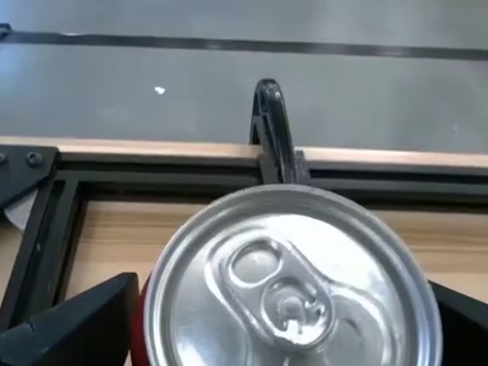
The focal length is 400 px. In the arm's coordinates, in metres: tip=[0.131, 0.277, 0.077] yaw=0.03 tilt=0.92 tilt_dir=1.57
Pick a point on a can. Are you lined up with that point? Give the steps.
Can: at (288, 336)
Spot straight below the gripper: (271, 293)
Error right in the picture ~ -0.001 m
Error up in the picture ~ -0.020 m
Picture right, in the arm's axes = (cos(yaw), sin(yaw)) = (cos(0.03), sin(0.03)) = (1.000, 0.030)
Picture up, in the arm's axes = (-sin(yaw), cos(yaw)) = (-0.030, 1.000)
Move = error right * picture right + error up * picture up = -0.001 * (1.000, 0.030) + (-0.020) * (-0.030, 1.000) = (0.000, -0.020) m
Target = tip + move = (0.131, 0.277) + (0.000, -0.020) = (0.131, 0.257) m
Length of the move = sqrt(0.000**2 + (-0.020)**2) = 0.02000 m
Lined up (within 0.02 m)? 0.02000 >= 0.02, so no
